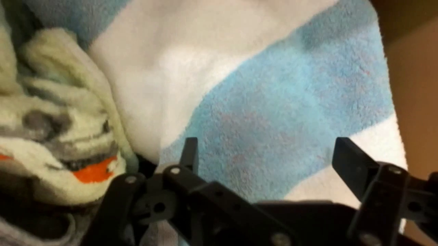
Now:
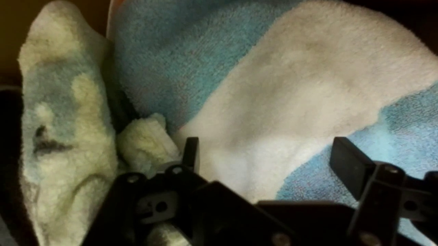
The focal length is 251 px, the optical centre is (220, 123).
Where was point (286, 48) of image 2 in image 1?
out of view
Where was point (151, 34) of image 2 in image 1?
out of view
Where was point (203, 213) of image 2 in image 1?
on the gripper
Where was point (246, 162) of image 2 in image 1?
[158, 72]
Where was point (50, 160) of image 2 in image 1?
out of view
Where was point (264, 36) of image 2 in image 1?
out of view
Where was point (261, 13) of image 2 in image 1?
out of view
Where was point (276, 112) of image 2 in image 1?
[184, 23]
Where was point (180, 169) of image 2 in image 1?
on the gripper
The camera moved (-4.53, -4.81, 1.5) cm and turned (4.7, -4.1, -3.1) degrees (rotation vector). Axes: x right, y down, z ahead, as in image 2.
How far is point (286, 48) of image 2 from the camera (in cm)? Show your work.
Match in image 1: out of view, so can't triangulate
Estimated depth ≈ 17.0 cm
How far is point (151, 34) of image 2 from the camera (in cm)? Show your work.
Match in image 1: out of view, so can't triangulate
Estimated depth ≈ 16.5 cm
